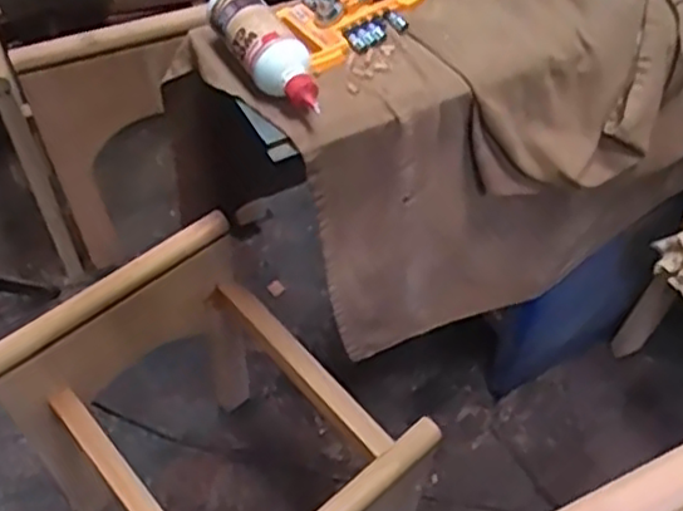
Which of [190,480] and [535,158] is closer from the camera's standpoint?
[535,158]

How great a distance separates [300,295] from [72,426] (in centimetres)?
74.5

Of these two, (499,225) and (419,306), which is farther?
(419,306)

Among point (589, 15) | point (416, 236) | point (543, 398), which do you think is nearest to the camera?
point (589, 15)

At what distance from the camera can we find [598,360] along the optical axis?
5.659 ft

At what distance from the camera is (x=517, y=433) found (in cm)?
161.8

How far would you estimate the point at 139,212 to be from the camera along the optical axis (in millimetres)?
1805

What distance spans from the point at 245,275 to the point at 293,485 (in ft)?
1.741

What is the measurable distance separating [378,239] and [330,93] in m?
0.271

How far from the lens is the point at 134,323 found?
115.4cm

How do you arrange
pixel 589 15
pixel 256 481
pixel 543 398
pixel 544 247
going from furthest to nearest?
pixel 543 398 > pixel 256 481 > pixel 544 247 > pixel 589 15

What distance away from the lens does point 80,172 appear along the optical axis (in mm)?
1590

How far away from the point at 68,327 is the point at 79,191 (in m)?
0.653

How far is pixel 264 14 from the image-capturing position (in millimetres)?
924

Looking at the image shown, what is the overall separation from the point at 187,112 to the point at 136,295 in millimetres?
269

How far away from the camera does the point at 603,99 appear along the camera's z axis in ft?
3.620

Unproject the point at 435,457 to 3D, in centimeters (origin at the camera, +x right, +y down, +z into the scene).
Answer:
(19.1, 41.2, 160.0)

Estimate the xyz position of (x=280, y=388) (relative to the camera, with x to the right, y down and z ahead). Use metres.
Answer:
(-0.128, 0.279, 1.651)

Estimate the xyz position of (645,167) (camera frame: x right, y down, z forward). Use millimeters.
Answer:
(482, -139, 1225)

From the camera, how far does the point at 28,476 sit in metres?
1.538

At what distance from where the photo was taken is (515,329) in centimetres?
151.9

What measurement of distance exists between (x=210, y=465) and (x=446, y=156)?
0.809 meters
